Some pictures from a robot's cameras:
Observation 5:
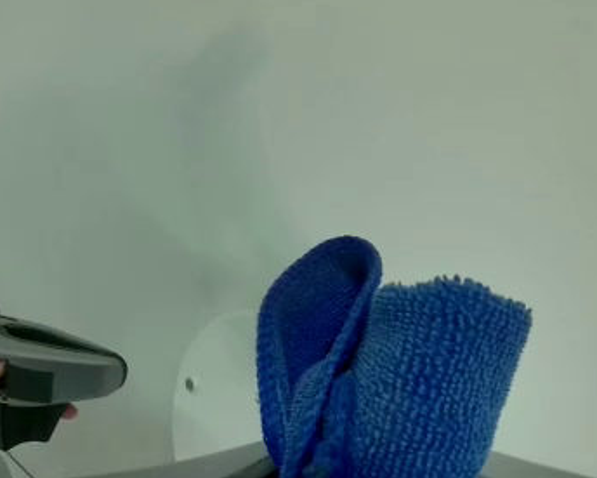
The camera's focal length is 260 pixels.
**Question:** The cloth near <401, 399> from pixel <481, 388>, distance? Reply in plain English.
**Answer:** 1.7cm

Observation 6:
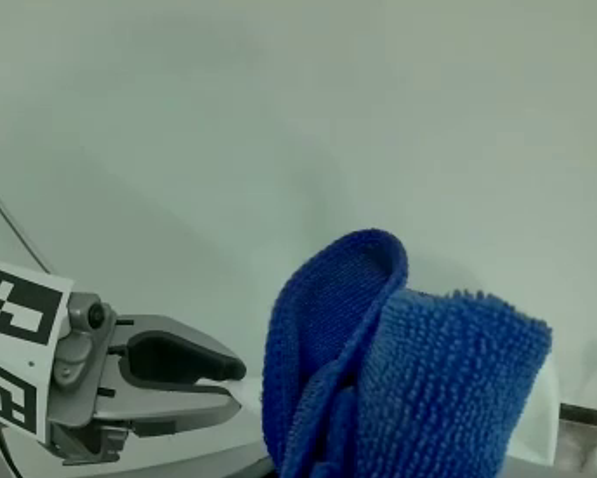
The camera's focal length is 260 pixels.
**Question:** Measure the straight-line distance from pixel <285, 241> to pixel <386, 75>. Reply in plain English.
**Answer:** Just about 54.9cm.

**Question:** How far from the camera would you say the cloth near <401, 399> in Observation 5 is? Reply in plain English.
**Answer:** 4.1cm from the camera.

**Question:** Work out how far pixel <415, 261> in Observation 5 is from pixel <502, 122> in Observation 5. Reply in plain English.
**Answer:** Looks like 22.9cm.

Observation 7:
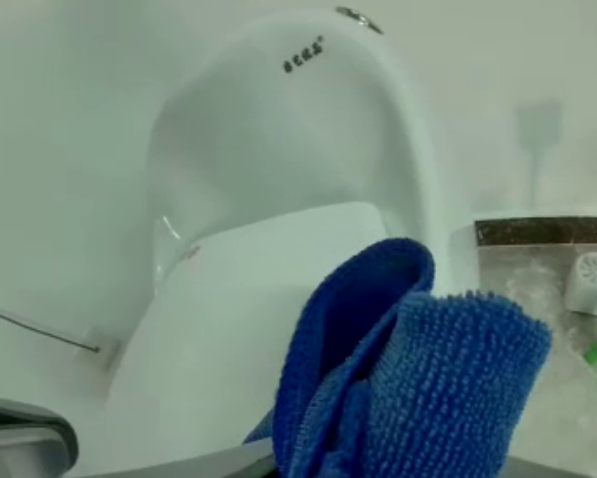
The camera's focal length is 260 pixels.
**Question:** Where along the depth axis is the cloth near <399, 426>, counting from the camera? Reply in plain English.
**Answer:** Its depth is about 3.8cm.

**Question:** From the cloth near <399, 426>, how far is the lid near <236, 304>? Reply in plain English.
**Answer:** roughly 20.2cm

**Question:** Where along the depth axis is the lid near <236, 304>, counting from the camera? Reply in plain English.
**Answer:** Approximately 22.5cm.

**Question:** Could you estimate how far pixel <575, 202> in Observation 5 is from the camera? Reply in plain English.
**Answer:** Pixel <575, 202> in Observation 5 sits about 23.4cm away.

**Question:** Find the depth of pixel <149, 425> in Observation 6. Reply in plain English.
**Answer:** I'd say 13.8cm.

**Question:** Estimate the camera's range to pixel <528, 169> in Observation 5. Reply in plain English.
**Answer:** Close to 26.1cm.

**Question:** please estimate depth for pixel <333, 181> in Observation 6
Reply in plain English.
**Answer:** About 76.6cm.

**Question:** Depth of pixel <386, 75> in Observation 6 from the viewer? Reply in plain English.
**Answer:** About 56.7cm.

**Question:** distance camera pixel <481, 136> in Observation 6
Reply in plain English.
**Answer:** The depth is 47.0cm.

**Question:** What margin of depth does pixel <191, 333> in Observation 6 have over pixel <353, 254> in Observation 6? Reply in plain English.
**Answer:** Close to 13.5cm.

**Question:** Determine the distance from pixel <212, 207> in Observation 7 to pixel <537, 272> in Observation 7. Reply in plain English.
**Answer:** Just about 69.5cm.

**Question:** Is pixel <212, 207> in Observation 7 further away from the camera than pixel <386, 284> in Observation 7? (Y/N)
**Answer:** Y

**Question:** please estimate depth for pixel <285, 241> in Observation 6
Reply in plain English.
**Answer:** Looks like 88.1cm.

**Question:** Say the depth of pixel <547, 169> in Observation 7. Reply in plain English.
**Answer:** It's about 40.6cm away.

